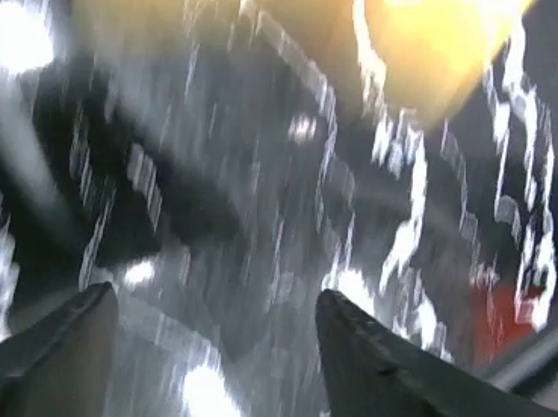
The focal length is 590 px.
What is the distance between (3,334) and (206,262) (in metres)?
0.06

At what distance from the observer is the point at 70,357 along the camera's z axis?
10.0 cm

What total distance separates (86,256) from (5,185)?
0.03m

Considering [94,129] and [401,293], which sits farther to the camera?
[401,293]

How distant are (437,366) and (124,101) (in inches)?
3.84

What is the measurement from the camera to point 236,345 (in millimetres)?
189

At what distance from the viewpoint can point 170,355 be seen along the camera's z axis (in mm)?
177

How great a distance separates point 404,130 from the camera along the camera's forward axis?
0.20 meters

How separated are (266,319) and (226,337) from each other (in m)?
0.01

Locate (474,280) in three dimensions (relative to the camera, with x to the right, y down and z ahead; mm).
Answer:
(77, 29, 240)

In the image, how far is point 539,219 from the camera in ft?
0.82

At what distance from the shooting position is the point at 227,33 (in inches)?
6.14

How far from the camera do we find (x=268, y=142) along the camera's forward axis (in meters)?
0.17

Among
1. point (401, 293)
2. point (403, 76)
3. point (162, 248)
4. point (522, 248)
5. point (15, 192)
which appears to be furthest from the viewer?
point (522, 248)

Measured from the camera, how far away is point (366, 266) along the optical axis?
0.680 feet

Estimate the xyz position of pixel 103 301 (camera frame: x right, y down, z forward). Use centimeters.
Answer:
(-3.9, 2.1, 12.8)

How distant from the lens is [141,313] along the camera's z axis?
167 mm

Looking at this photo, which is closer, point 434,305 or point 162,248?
point 162,248

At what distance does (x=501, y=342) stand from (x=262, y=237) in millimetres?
139

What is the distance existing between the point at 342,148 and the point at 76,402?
4.47 inches

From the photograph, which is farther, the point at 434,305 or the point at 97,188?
the point at 434,305

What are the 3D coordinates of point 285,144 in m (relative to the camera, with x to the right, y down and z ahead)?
(0.001, -0.019, 0.176)

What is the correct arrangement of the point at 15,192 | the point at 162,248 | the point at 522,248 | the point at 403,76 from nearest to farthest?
the point at 15,192
the point at 162,248
the point at 403,76
the point at 522,248
